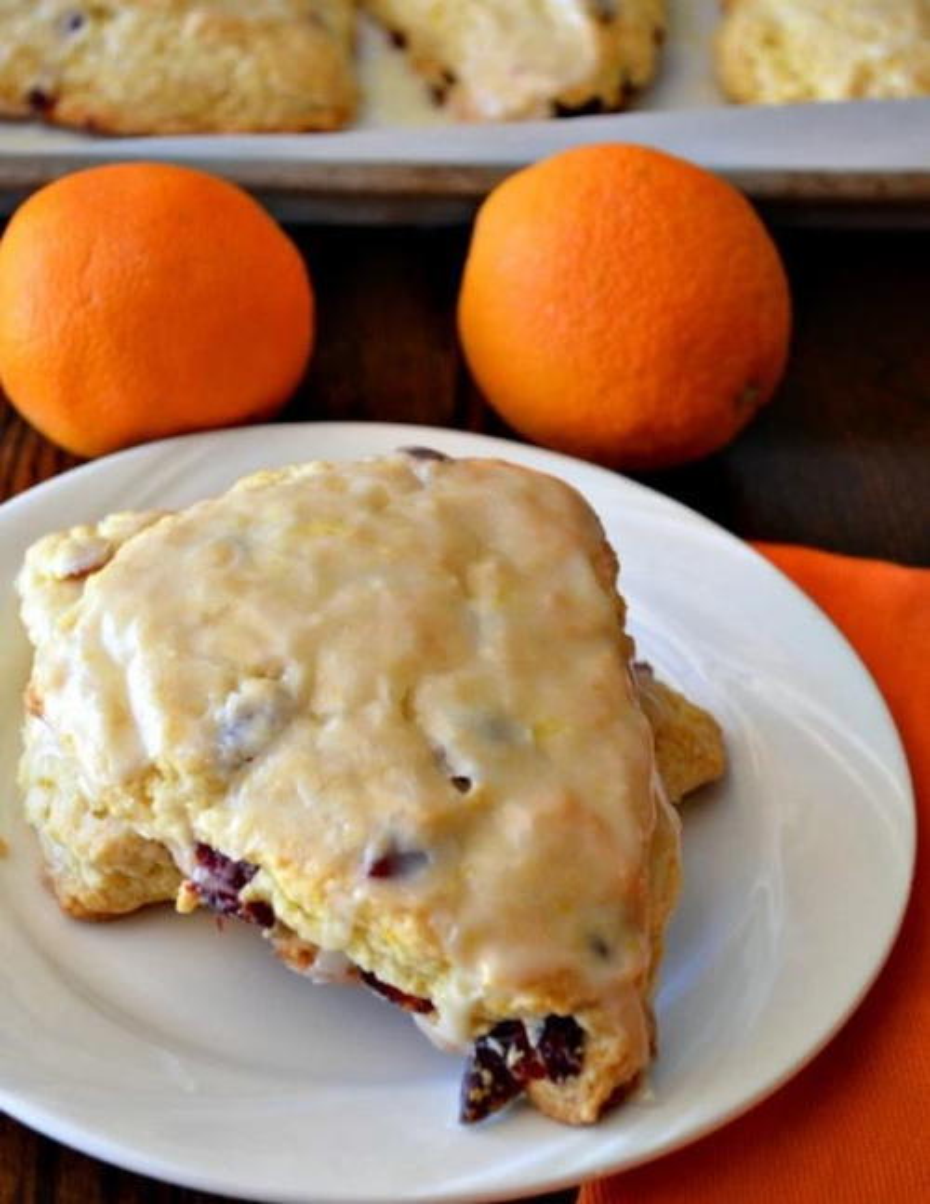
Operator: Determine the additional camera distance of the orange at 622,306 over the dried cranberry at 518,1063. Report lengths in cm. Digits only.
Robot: 11.7
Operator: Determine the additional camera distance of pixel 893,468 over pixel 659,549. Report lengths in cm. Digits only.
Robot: 7.4
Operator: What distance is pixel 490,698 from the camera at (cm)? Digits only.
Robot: 37.7
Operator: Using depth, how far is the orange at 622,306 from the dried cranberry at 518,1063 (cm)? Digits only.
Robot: 17.4
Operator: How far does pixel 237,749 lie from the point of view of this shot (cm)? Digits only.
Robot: 37.1
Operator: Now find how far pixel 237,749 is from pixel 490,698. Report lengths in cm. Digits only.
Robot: 4.0
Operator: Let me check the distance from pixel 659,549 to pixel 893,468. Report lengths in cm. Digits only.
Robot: 9.5
